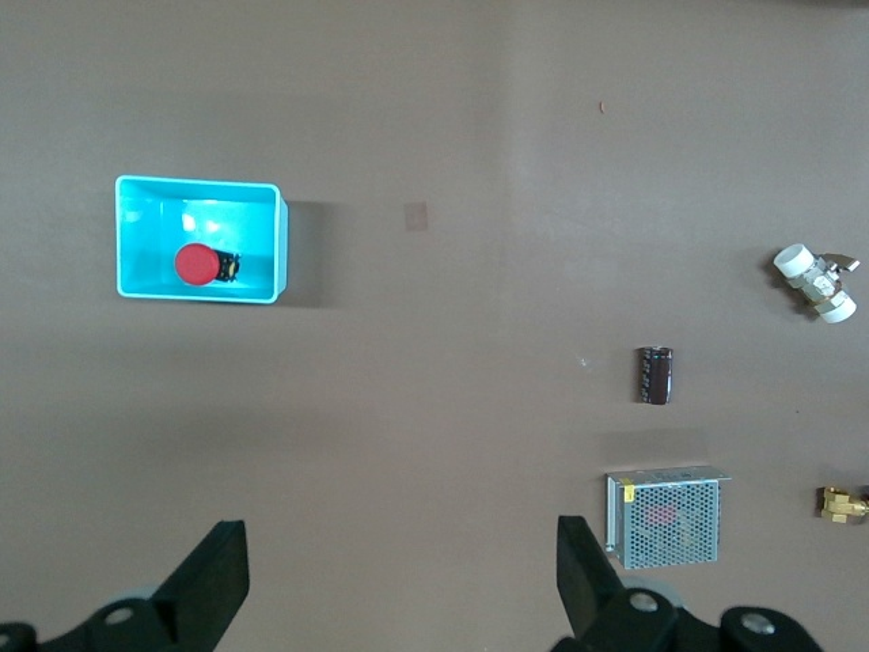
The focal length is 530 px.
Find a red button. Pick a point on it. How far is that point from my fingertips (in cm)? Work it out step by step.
Where the fingertips would meet: at (405, 530), depth ≈ 16.4 cm
Red button: at (197, 264), depth ≈ 47.5 cm
Forward = object depth - fingertip depth = 47.5 - 16.4 = 31.1 cm
Right of the fingertips ≈ -20.8 cm
Down from the fingertips ≈ -12.4 cm
Distance = √(forward² + right² + down²) = √(31.1² + (-20.8)² + (-12.4)²) = 39.4 cm
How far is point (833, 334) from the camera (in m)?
0.611
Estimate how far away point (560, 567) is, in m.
0.146
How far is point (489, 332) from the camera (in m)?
0.581
